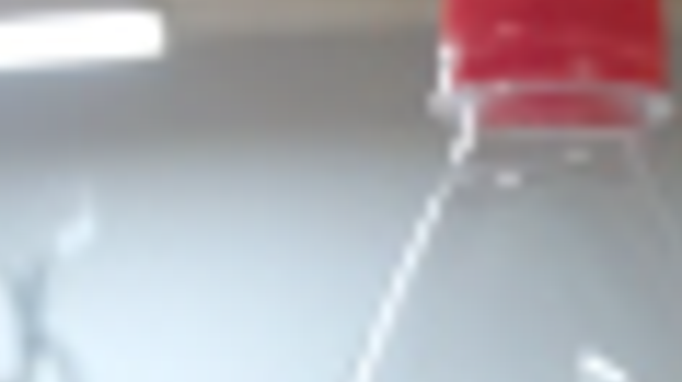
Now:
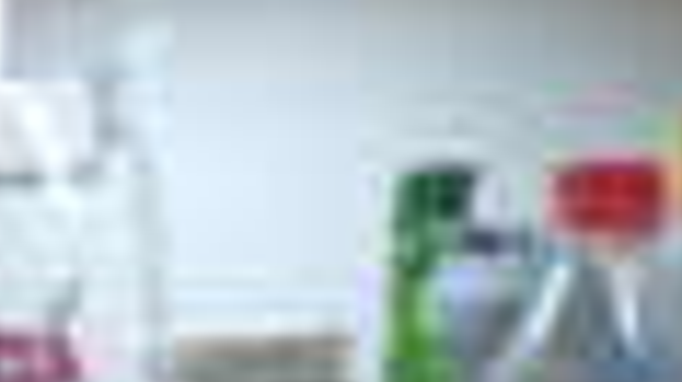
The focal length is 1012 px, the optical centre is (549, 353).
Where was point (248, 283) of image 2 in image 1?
out of view
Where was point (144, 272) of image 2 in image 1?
out of view
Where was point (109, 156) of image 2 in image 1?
[36, 373]
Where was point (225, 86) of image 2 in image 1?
[163, 301]
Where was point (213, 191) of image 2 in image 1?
out of view
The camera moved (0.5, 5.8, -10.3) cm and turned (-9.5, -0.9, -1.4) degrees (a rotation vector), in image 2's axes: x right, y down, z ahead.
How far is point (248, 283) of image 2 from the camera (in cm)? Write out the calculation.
In image 1: out of view, so can't triangulate
Estimated depth ≈ 76.2 cm
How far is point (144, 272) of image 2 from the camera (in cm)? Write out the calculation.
In image 1: out of view, so can't triangulate
Estimated depth ≈ 75.1 cm
